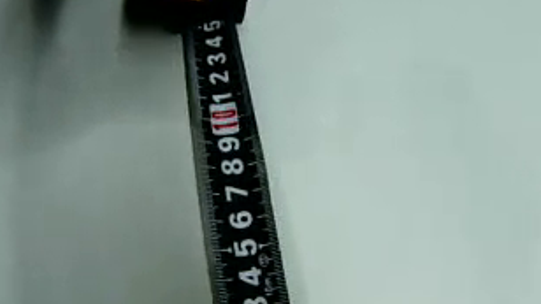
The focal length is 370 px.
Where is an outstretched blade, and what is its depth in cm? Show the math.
Location: (236, 199)
Endpoints: (205, 218), (270, 205)
Span in pixels = √((270 − 205)² + (218 − 205)²) = 66 px
Real span ≈ 2.2 cm
Depth = focal length × real span / span in pixels = 370 × 2.2 / 66 = 12.3 cm
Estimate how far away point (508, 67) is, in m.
0.157
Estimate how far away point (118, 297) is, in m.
0.129
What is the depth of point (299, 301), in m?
0.128
